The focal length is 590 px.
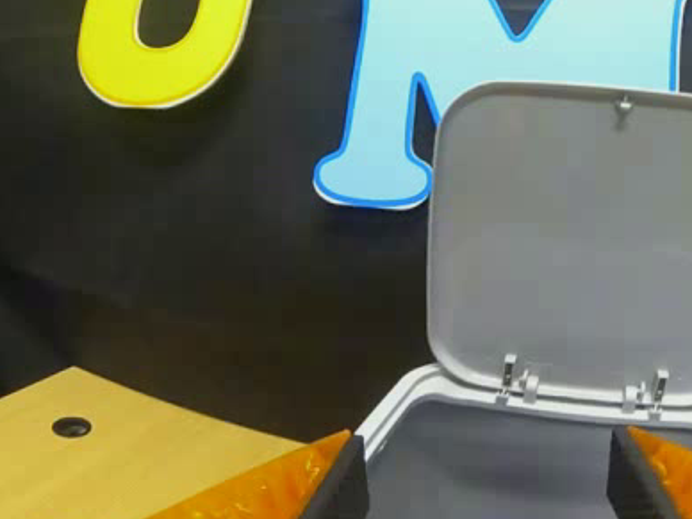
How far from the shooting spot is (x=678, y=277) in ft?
0.823

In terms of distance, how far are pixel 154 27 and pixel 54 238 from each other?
35.4 cm

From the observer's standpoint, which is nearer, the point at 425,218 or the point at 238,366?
the point at 425,218

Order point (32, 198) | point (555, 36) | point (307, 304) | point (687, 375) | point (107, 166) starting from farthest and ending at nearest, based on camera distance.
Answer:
point (32, 198)
point (107, 166)
point (307, 304)
point (555, 36)
point (687, 375)

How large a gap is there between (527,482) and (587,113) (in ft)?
0.815

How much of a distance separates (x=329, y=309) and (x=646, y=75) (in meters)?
0.402

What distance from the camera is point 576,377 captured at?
29.1 cm

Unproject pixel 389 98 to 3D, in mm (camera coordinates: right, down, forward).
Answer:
(36, -164, 493)

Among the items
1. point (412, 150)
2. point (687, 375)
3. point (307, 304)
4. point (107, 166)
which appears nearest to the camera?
point (687, 375)

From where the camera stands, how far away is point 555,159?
10.25 inches

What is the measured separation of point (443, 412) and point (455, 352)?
0.042 metres

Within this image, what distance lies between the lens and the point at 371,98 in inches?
19.70

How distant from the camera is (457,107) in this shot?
0.273 m

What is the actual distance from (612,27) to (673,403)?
354 mm

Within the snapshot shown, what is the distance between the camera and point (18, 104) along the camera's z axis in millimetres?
708

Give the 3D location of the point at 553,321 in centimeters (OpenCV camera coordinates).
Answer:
(10.9, 4.0, 28.7)

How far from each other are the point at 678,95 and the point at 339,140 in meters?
0.350

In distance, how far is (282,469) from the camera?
133 mm

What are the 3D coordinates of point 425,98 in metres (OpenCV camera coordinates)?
(0.067, -0.161, 0.478)

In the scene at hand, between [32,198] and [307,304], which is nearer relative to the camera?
[307,304]

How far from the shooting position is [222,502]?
4.57 inches

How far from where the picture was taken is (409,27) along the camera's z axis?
47.5 cm
